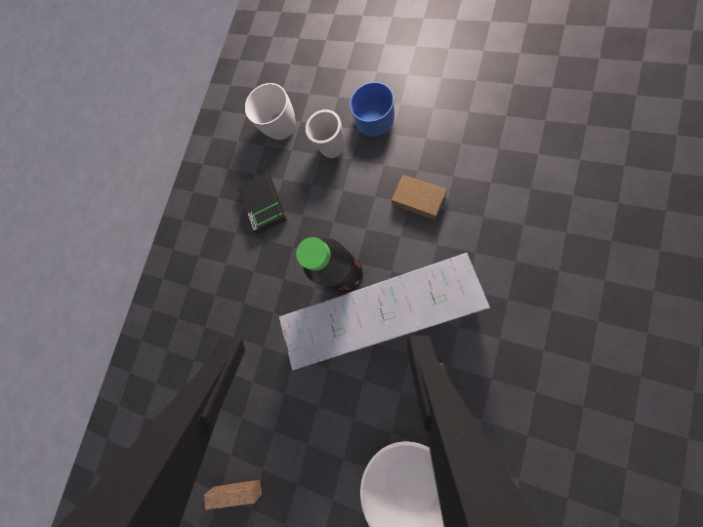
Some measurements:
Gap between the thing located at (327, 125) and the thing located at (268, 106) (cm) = 4.0
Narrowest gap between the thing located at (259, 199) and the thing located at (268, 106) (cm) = 5.8
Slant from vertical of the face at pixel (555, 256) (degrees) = 90
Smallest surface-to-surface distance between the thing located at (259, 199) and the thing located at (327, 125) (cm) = 8.5
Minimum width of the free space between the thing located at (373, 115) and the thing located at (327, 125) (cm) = 2.2
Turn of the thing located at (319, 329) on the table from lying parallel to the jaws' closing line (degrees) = 17
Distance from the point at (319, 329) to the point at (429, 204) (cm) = 21.6
